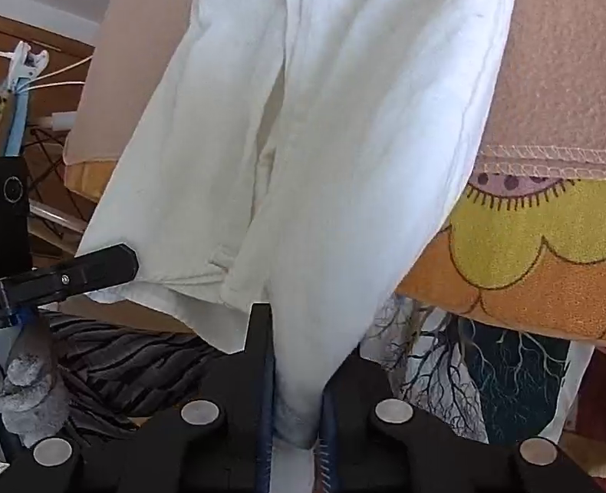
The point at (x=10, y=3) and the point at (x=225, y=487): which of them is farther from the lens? The point at (x=10, y=3), I'd say.
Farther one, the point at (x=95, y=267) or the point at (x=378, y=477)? The point at (x=95, y=267) is farther.
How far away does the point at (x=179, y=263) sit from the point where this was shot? Roughly 20.2 cm from the viewpoint.
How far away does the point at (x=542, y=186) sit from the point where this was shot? Approximately 12.3 cm.
